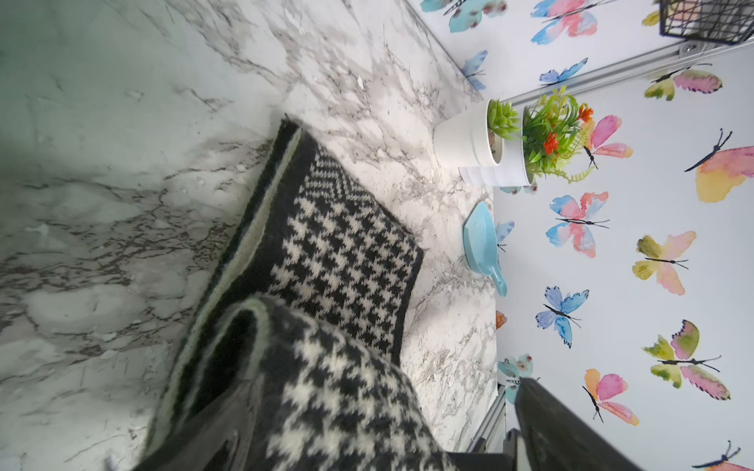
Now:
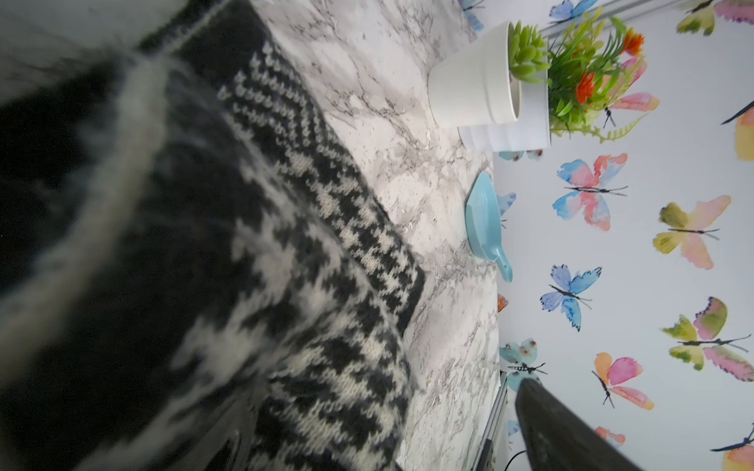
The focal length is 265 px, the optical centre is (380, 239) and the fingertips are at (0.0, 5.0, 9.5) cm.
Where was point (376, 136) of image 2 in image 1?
[393, 174]
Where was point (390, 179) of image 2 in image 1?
[401, 203]
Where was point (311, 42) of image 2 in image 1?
[357, 121]
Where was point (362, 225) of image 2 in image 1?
[376, 232]
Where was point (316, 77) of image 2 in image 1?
[358, 141]
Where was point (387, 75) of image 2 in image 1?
[403, 134]
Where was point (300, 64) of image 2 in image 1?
[350, 134]
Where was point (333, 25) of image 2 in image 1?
[370, 109]
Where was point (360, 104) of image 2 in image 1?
[383, 154]
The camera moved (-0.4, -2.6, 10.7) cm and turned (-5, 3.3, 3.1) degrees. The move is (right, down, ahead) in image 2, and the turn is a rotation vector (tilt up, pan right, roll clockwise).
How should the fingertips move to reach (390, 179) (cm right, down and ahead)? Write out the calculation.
Same point in image 1: (401, 203)
Lens distortion: small
Corrected for the turn = (401, 203) rotated by (5, -3.3, -3.1) degrees = (383, 179)
Shift in x = 383 − 390 = -7 px, too small to triangulate
Depth ≈ 24.3 cm
Right of the camera ≈ 0.9 cm
Down from the camera ≈ -5.1 cm
Offset = (right, down, depth) − fingertips = (0.9, -5.1, 24.3) − (0.0, 5.0, 9.5) = (0.9, -10.1, 14.8) cm
Between the fingers? no
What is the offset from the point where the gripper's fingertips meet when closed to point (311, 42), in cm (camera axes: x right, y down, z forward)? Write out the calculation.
Same point in image 1: (357, 121)
Lens distortion: small
Corrected for the turn = (357, 121) rotated by (5, -3.3, -3.1) degrees = (333, 93)
Shift in y = 93 − 42 = 51 px
Pixels from centre = 93 − 239 = -146 px
Depth = (focal length × move down − pixels from centre × move ahead) ÷ shift = (265 × (-2.6) − (-146) × 10.7) ÷ 51 = (-689 − (-1562.2)) ÷ 51 = 873.2 ÷ 51 = 17.1 cm
Right of the camera ≈ -4.5 cm
Down from the camera ≈ -12.0 cm
Offset = (right, down, depth) − fingertips = (-4.5, -12.0, 17.1) − (0.0, 5.0, 9.5) = (-4.5, -17.0, 7.6) cm
Between the fingers? no
